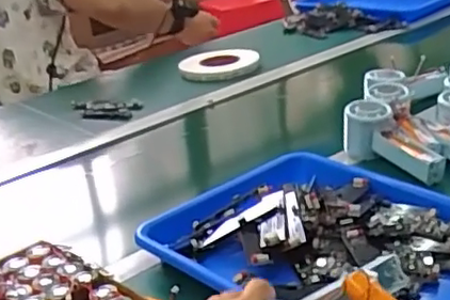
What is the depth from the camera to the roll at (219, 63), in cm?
125.9
